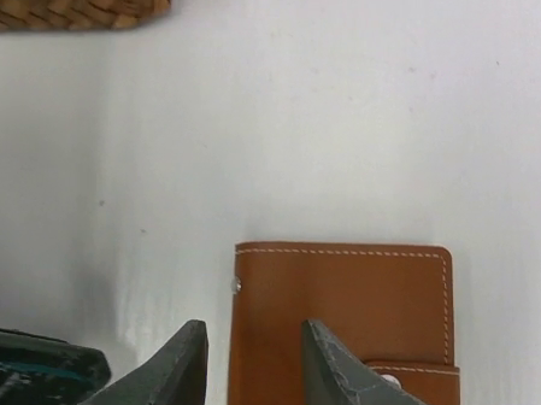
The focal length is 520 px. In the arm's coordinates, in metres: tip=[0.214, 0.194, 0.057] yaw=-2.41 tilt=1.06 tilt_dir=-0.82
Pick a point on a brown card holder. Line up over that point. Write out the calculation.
Brown card holder: pixel (368, 287)
Spot straight below the gripper: (255, 335)
Gap right in the image ~ 0.039 m
Gap up in the image ~ 0.017 m
Image right, in the arm's axes = (cos(yaw), sin(yaw)) = (cos(-2.41), sin(-2.41)) = (-0.744, -0.668)
Image up, in the arm's axes = (-sin(yaw), cos(yaw)) = (0.668, -0.744)
Move = gap right * image right + gap up * image up = 0.039 * (-0.744, -0.668) + 0.017 * (0.668, -0.744) = (-0.018, -0.039) m
New position = tip + move = (0.214, 0.194) + (-0.018, -0.039) = (0.196, 0.155) m
Distance to move = sqrt((-0.018)**2 + (-0.039)**2) = 0.043 m
Lined up before the move (within 0.02 m)? 0.043 >= 0.02, so no
